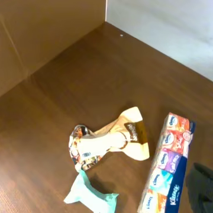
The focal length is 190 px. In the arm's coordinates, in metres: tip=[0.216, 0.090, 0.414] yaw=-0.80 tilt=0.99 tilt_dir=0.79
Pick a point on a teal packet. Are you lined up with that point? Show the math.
Teal packet: at (92, 195)
Where the gripper would land if lowered straight down: (95, 211)
Offset right in the picture ≈ -0.008 m
Offset up in the picture ≈ 0.030 m
Picture right, in the arm's axes = (cos(yaw), sin(yaw)) = (cos(-0.80), sin(-0.80)) = (0.697, -0.717)
Picture up, in the arm's axes = (-sin(yaw), cos(yaw)) = (0.717, 0.697)
Move = offset right × picture right + offset up × picture up = -0.008 × (0.697, -0.717) + 0.030 × (0.717, 0.697) = (0.016, 0.027) m
Target = tip + move = (0.216, 0.090) + (0.016, 0.027) = (0.232, 0.117) m
Length of the move = √(0.016² + 0.027²) = 0.031 m
Lined up (within 0.02 m)? 0.031 ≥ 0.02, so no
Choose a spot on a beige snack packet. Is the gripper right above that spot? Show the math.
Beige snack packet: at (110, 137)
Where the gripper would land if lowered straight down: (95, 211)
Offset right in the picture ≈ 0.038 m
Offset up in the picture ≈ 0.175 m
Picture right, in the arm's axes = (cos(yaw), sin(yaw)) = (cos(-0.80), sin(-0.80)) = (0.697, -0.717)
Picture up, in the arm's axes = (-sin(yaw), cos(yaw)) = (0.717, 0.697)
Move = offset right × picture right + offset up × picture up = 0.038 × (0.697, -0.717) + 0.175 × (0.717, 0.697) = (0.152, 0.095) m
Target = tip + move = (0.216, 0.090) + (0.152, 0.095) = (0.368, 0.185) m
Length of the move = √(0.152² + 0.095²) = 0.179 m
Lined up (within 0.02 m)? 0.179 ≥ 0.02, so no
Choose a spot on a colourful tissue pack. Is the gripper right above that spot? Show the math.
Colourful tissue pack: at (167, 162)
Where the gripper would land if lowered straight down: (95, 211)
Offset right in the picture ≈ 0.173 m
Offset up in the picture ≈ 0.102 m
Picture right, in the arm's axes = (cos(yaw), sin(yaw)) = (cos(-0.80), sin(-0.80)) = (0.697, -0.717)
Picture up, in the arm's axes = (-sin(yaw), cos(yaw)) = (0.717, 0.697)
Move = offset right × picture right + offset up × picture up = 0.173 × (0.697, -0.717) + 0.102 × (0.717, 0.697) = (0.194, -0.053) m
Target = tip + move = (0.216, 0.090) + (0.194, -0.053) = (0.410, 0.037) m
Length of the move = √(0.194² + (-0.053)²) = 0.201 m
Lined up (within 0.02 m)? 0.201 ≥ 0.02, so no
